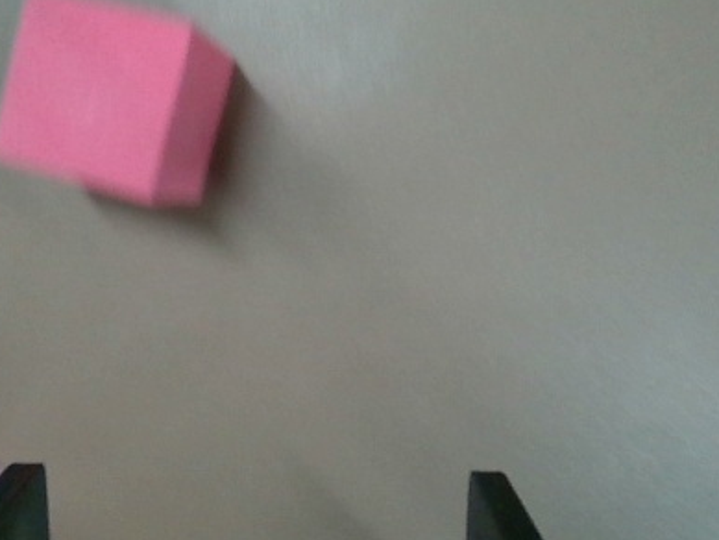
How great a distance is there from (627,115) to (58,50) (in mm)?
208

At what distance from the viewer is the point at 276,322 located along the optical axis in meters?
0.295

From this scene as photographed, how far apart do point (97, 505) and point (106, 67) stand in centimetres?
19.1

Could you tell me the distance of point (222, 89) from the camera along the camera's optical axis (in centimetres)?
27.9

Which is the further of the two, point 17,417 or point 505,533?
point 17,417

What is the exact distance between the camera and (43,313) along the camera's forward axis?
11.83 inches

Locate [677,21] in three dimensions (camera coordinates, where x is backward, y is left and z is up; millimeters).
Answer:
(-272, -118, 93)

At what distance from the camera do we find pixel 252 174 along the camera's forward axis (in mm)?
288

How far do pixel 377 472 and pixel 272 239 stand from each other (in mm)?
105

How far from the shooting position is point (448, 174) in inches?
11.15

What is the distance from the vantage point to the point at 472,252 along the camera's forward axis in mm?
287

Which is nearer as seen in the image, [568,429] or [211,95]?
[211,95]

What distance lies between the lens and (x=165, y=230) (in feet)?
0.961

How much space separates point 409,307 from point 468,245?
34 millimetres

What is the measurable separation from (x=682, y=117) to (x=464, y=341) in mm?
118

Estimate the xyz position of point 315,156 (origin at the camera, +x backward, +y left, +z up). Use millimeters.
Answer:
(-286, 18, 46)

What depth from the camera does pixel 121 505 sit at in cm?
30.9

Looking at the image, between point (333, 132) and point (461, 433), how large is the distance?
0.432 ft

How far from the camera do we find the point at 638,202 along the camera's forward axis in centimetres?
28.1

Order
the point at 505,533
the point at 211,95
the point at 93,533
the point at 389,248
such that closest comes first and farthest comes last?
the point at 505,533, the point at 211,95, the point at 389,248, the point at 93,533

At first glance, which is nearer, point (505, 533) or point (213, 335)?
point (505, 533)

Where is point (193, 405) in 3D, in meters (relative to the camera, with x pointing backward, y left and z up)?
(-0.301, 0.071, -0.057)

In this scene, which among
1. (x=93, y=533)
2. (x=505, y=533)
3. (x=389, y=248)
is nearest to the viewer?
(x=505, y=533)
